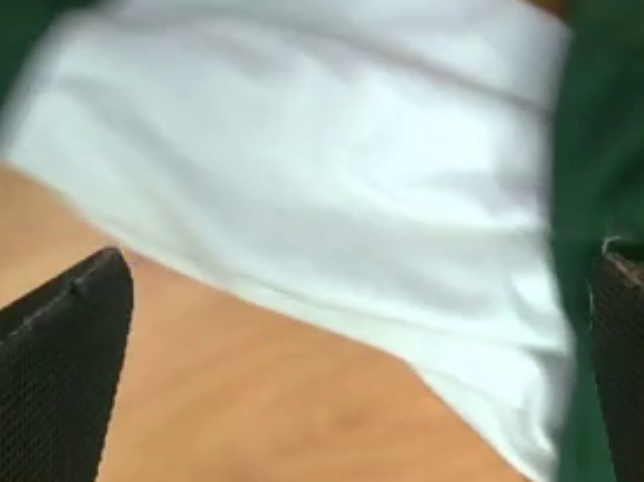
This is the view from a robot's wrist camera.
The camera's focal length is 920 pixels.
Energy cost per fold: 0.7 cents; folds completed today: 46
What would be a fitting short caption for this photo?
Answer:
White and green fabric on a wooden surface
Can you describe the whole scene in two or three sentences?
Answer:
A piece of white fabric with dark green parts lies across a light brown, wood-like surface. Two dark, textured gripper fingers show at the left and right edges of the view. The picture is somewhat blurry, and the fabric has soft folds.
I want to know how far the cream-and-green t-shirt at column 303, row 148 is from the point at column 453, row 274. Use inches. Tell me briefly.
Answer:
Estimated: 3.0 in.
Compute the depth of the point at column 300, row 97 in camera coordinates. Use inches. Tell me briefly.
Answer:
Estimated at 13.2 in.
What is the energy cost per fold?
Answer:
The energy cost per fold is 0.7 cents.
